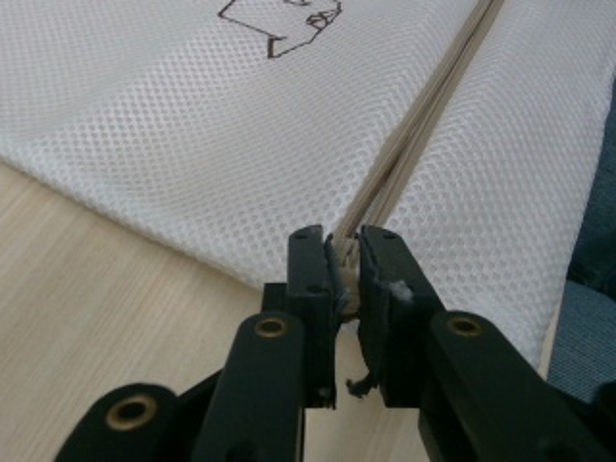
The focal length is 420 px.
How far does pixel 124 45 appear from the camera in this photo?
0.21 m

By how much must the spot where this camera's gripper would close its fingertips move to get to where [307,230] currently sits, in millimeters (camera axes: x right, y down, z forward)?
(-10, -8, 5)

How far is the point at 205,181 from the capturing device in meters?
0.18

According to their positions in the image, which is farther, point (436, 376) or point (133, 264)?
point (133, 264)

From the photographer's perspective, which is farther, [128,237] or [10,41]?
[10,41]

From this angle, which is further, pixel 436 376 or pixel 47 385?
pixel 47 385

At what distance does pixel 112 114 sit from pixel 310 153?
9.5cm

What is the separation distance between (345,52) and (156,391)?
0.651 ft

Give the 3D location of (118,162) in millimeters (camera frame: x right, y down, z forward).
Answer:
(-84, -30, 184)

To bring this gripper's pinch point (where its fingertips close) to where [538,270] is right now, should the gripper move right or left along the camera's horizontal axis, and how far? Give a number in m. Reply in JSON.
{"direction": "right", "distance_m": 0.073}

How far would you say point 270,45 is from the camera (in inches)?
8.67

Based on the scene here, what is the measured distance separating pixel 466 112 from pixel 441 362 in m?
0.14

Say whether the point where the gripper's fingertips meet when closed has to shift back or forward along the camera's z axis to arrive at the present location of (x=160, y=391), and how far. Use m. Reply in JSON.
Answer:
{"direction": "back", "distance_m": 0.053}

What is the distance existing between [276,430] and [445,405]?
0.101 ft

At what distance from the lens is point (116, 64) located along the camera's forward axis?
0.21 m

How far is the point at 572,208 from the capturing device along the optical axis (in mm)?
162

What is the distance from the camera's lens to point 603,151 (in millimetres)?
287

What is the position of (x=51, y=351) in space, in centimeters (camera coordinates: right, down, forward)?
(-9.2, 4.3, 14.8)

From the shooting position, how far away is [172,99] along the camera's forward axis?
200mm

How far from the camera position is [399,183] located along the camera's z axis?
0.514 feet

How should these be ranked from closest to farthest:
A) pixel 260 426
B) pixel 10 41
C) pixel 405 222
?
pixel 260 426 → pixel 405 222 → pixel 10 41

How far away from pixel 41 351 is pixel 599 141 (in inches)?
9.40

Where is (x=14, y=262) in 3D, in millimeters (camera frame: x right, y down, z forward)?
(-115, 12, 163)

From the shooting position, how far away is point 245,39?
0.22 meters

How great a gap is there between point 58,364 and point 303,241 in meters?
0.10

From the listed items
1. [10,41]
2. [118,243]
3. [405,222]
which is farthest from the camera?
[10,41]

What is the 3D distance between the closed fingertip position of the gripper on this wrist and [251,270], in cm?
5.1
